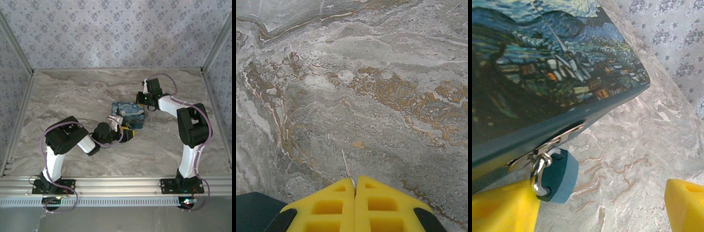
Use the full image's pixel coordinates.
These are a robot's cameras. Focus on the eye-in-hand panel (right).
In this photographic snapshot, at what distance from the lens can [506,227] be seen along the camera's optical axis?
0.07 m

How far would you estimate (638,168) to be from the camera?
0.20m

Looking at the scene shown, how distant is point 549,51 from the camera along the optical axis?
0.06 m

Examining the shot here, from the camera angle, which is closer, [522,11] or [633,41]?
[522,11]

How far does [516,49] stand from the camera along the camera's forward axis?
0.05 meters

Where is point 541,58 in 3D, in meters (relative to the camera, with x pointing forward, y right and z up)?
(0.059, -0.014, 0.017)

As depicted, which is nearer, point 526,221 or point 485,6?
point 485,6

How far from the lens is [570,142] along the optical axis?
15.6 centimetres

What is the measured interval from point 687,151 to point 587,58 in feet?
0.98

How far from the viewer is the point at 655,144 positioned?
251mm

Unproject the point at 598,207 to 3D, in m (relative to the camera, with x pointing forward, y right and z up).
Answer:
(0.141, 0.008, -0.065)

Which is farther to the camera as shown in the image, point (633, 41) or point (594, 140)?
point (633, 41)

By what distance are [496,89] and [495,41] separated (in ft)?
0.05

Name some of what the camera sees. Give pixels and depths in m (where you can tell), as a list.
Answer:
- teal padlock [559,175]: 0.091 m
- Starry Night printed box [536,70]: 0.055 m
- metal hasp [561,138]
- marble table [637,161]: 0.205 m

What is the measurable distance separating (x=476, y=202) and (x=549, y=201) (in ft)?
0.09

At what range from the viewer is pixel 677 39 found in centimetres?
53.5

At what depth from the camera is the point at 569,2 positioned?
94 mm

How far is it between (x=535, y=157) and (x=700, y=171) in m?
0.31
